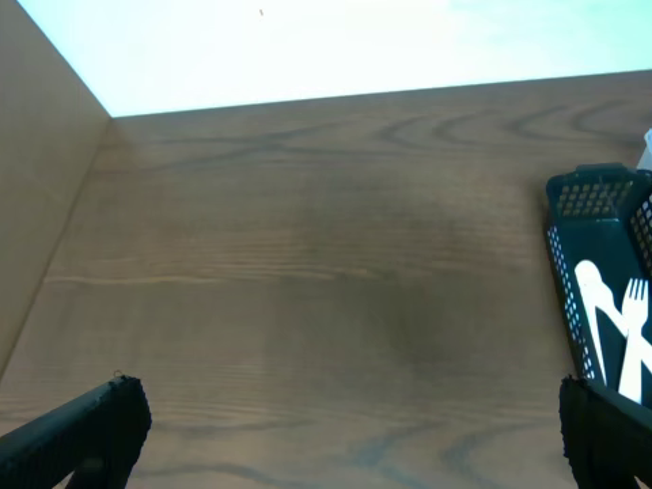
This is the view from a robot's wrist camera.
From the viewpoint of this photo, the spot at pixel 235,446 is twenty inches away.
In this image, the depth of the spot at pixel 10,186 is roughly twenty-five inches.
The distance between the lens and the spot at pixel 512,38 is twenty-six inches.
